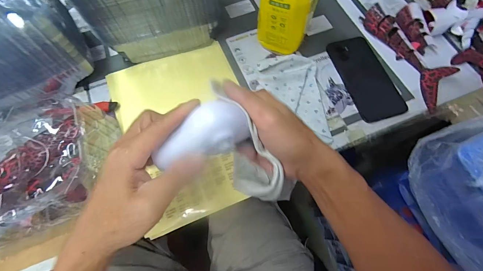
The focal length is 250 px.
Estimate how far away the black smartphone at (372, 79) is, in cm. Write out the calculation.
Edges: (345, 39), (387, 118)
Real size parallel to the image plane ≈ 15.6 cm
Size in pixels = sqrt((387 - 345)^2 + (118 - 39)^2) = 89 px
Distance from the camera = focal length * real size / size in pixels = 250 * 15.6 / 89 = 43.8 cm
